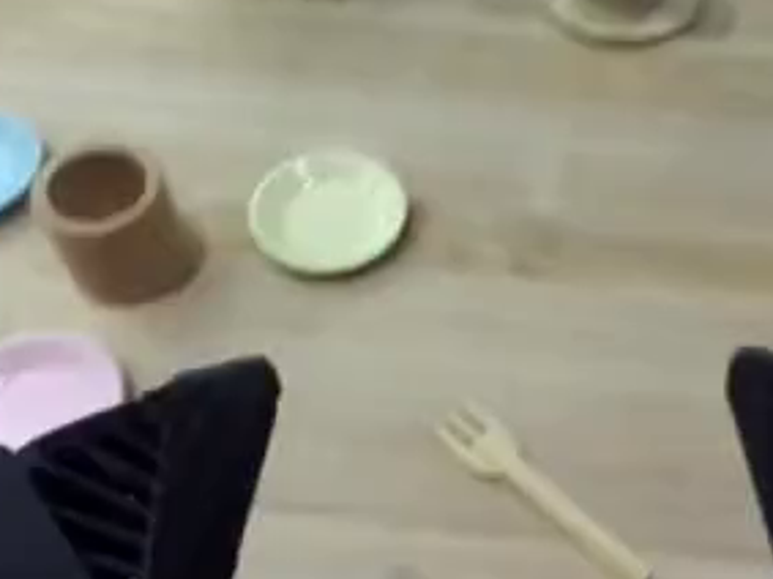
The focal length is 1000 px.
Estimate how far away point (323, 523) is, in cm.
42.2
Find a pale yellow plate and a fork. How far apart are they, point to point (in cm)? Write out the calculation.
Pale yellow plate: at (329, 208), depth ≈ 51.5 cm
Fork: at (473, 435), depth ≈ 44.2 cm
Gap across the image ≈ 13.1 cm
Depth gap = 51.5 − 44.2 = 7.3 cm
Straight-line distance = √(gap across the image² + depth gap²) = √(13.1² + 7.3²) = 15.0 cm
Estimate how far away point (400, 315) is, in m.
0.483
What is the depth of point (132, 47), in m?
0.587
